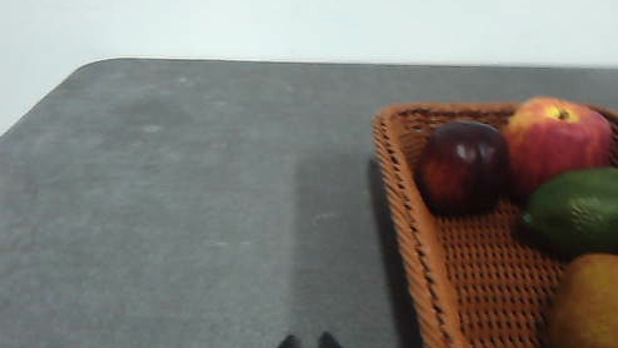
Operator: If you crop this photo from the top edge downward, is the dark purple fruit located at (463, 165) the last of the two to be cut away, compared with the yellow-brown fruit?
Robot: no
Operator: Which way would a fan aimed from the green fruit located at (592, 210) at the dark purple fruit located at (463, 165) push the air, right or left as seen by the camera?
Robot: left
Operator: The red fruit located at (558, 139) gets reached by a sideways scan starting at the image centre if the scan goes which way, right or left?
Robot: right
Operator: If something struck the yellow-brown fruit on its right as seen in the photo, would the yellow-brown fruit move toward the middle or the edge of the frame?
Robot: the middle
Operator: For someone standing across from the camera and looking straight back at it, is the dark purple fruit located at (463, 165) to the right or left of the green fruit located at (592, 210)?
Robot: right
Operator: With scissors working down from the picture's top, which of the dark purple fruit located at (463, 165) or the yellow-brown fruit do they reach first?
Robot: the dark purple fruit
